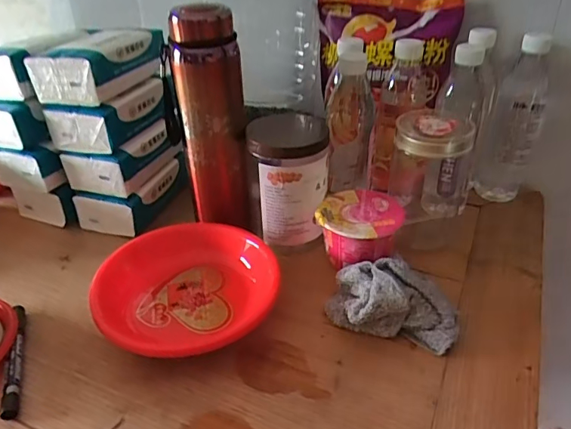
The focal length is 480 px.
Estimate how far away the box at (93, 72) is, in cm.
59.8
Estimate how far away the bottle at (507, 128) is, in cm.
65.4
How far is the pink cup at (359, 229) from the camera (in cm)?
57.1
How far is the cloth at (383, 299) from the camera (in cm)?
49.7
